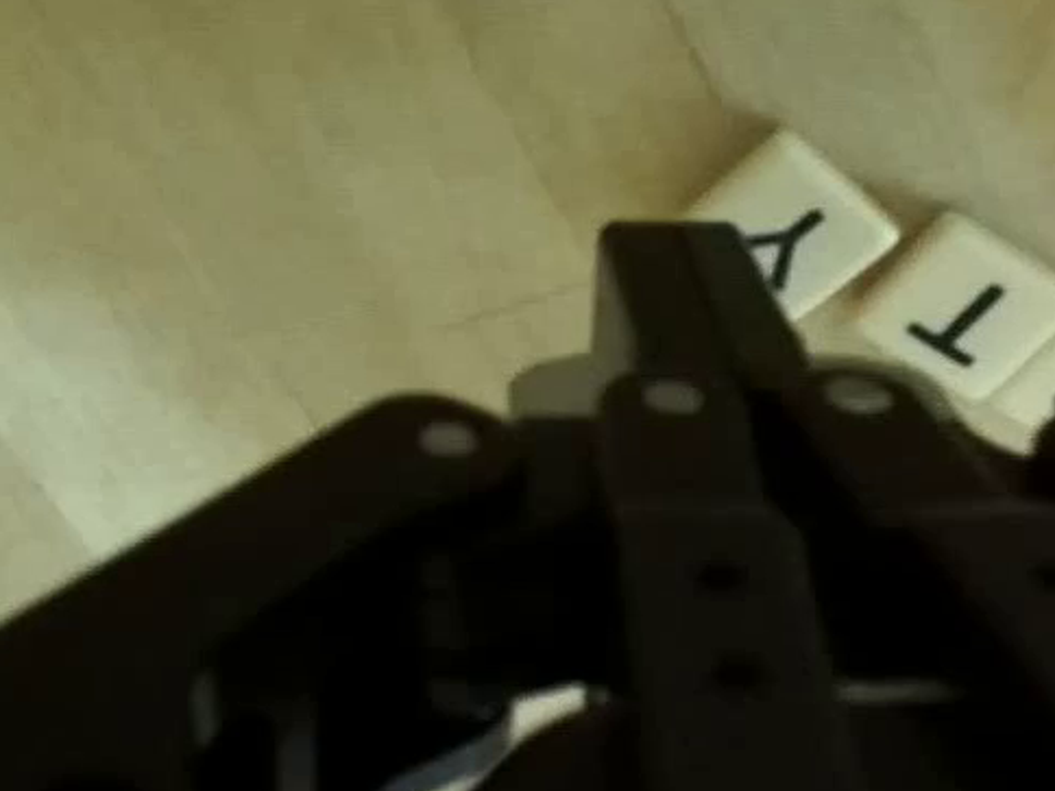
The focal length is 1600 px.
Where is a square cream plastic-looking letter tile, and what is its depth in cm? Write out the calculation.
Pixel: (966, 310)
Edge pixels: (896, 264), (1034, 351)
Apparent span = sqrt((1034 - 896)^2 + (351 - 264)^2) = 163 px
Real span ≈ 1.9 cm
Depth = focal length * real span / apparent span = 1600 * 1.9 / 163 = 18.7 cm
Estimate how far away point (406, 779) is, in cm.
11.7
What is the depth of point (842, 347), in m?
0.195
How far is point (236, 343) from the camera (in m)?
0.217
